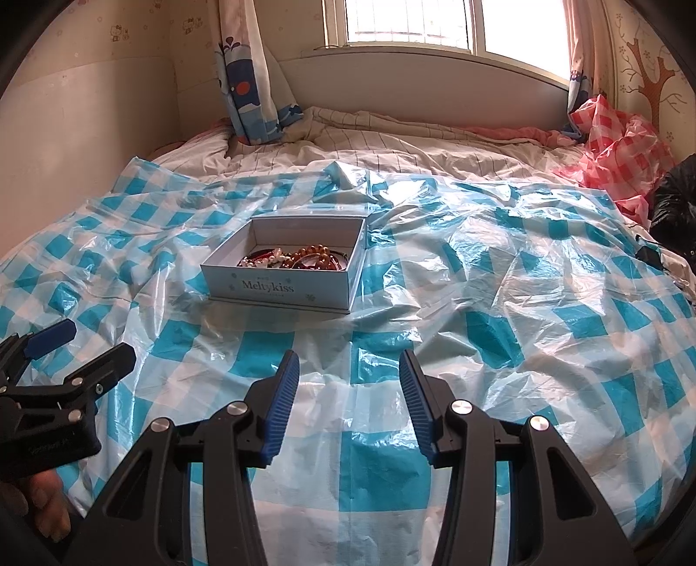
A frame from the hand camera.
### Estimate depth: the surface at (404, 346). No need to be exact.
24 cm

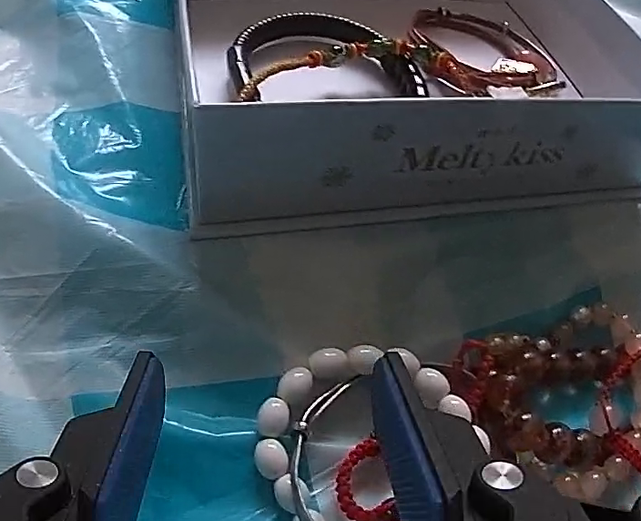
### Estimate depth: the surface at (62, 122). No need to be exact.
18 cm

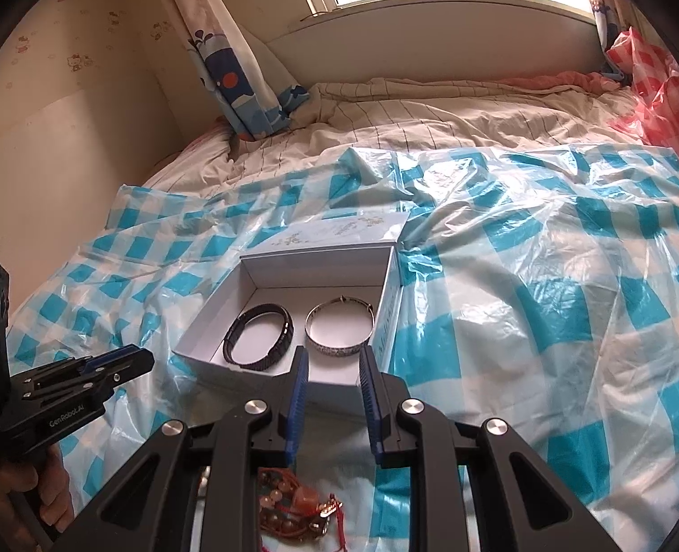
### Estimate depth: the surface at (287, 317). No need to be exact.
25 cm

